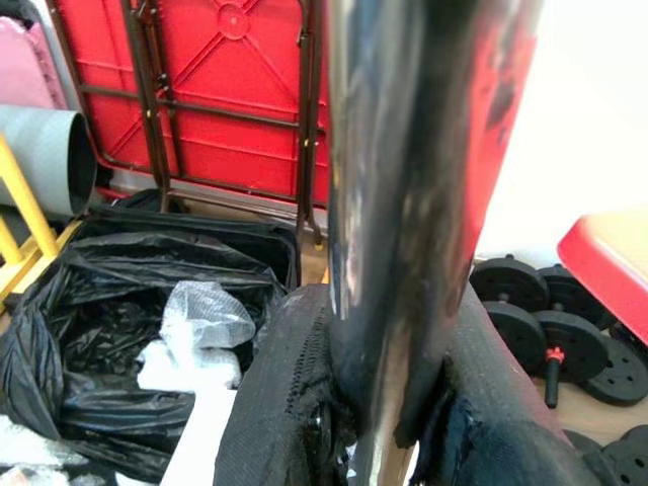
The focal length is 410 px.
**what depth is the point at (53,247) at
(Unit: mm) No need to be exact.**
Estimated at 1115 mm.

**What's the camera's distance to the point at (168,338)? (Unit: mm) No need to be exact.**
Close to 744 mm.

**How much is the distance from the point at (301,290) to the point at (168,338)? (Unit: mm) No need to be exact.**
Roughly 741 mm in a straight line.

